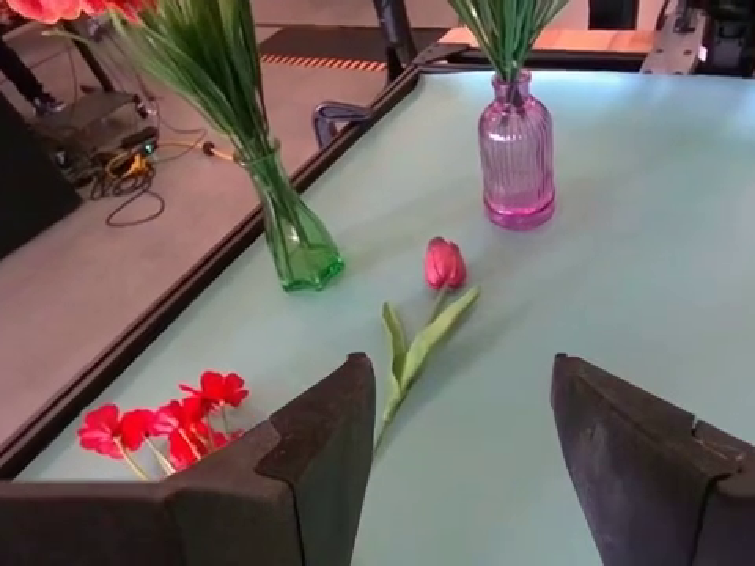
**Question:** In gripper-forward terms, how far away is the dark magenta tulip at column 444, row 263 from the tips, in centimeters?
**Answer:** roughly 29.4 centimeters

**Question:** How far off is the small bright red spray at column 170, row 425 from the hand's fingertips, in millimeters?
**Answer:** roughly 293 millimeters

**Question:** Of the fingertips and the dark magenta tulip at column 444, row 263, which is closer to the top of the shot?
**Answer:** the dark magenta tulip at column 444, row 263

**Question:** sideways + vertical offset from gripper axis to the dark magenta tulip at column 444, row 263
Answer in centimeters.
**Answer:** right 0.8 centimeters, then down 6.5 centimeters

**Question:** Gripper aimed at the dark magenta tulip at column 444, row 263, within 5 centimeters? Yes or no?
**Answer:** no

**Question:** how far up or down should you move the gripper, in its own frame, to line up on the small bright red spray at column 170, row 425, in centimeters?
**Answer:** down 14.4 centimeters

